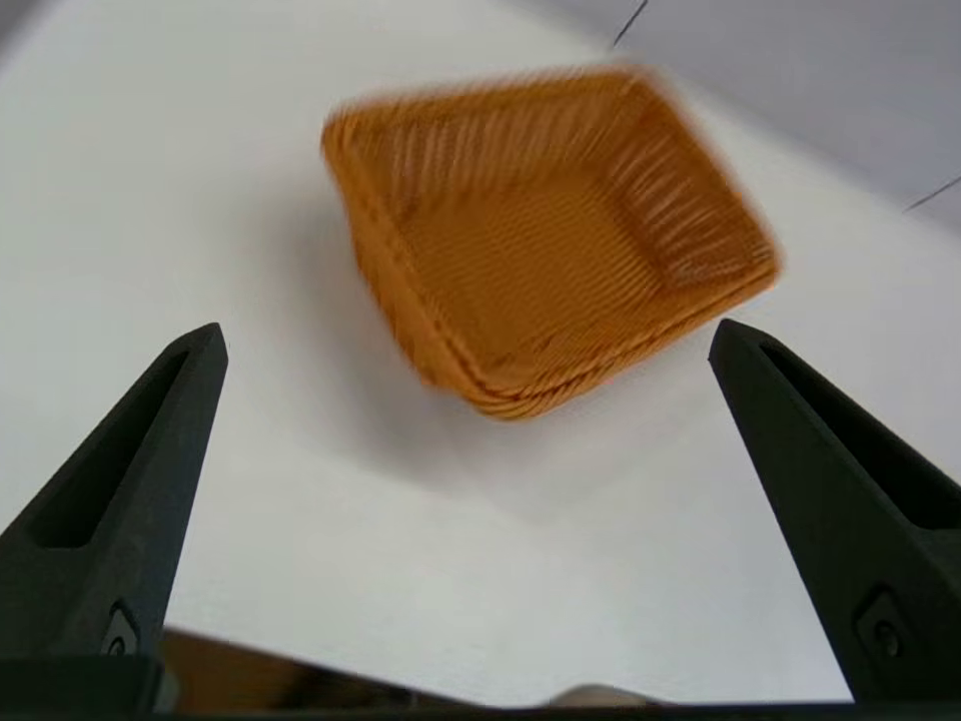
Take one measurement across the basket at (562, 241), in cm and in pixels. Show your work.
True size ≈ 19.1 cm
Edges: (478, 88), (624, 367)
Apparent size = √((624 − 478)² + (367 − 88)²) = 315 px
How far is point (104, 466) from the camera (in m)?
0.085
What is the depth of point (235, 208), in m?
0.395
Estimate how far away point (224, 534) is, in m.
0.325
